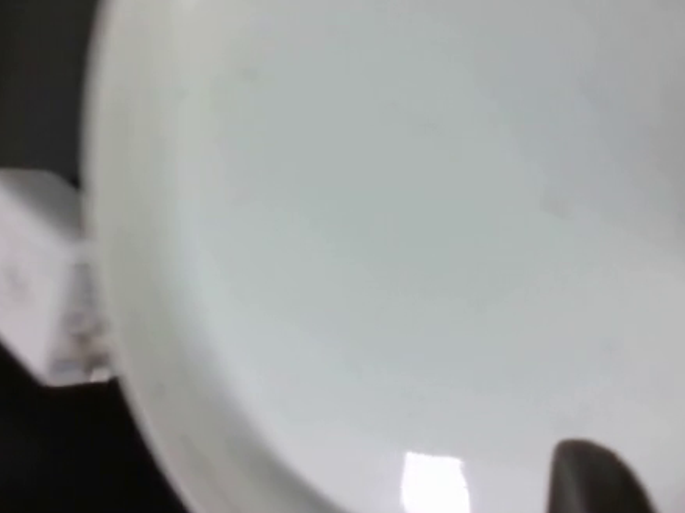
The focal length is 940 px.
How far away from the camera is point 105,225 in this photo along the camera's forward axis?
0.26 m

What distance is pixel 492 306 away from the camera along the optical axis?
0.654 feet

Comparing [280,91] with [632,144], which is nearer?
[632,144]

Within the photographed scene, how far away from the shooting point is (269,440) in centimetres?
24.0

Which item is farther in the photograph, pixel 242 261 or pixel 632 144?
pixel 242 261

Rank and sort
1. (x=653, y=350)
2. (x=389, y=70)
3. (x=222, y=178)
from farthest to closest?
(x=222, y=178)
(x=389, y=70)
(x=653, y=350)

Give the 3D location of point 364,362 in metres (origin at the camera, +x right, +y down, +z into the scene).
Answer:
(0.005, 0.025, 0.222)

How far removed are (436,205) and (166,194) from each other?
0.09 m

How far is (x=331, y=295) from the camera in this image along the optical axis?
22.8 cm

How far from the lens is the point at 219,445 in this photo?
24.3cm

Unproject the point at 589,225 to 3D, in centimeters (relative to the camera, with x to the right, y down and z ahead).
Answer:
(4.7, -0.6, 18.5)

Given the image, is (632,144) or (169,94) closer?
(632,144)

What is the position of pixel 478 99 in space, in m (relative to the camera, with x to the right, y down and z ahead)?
(0.028, -0.033, 0.200)

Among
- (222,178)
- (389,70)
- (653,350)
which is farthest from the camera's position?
(222,178)

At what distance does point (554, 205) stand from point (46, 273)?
0.15 metres

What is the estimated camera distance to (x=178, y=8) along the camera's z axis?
0.816 feet

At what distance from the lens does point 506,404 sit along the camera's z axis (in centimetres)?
19.8

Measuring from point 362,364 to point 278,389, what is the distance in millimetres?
29

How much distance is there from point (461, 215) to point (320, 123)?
0.149ft

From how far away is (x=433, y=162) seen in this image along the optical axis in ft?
0.68

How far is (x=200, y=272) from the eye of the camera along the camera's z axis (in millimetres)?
254

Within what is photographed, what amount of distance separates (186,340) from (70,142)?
8.9 centimetres

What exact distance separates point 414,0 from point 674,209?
0.07 metres
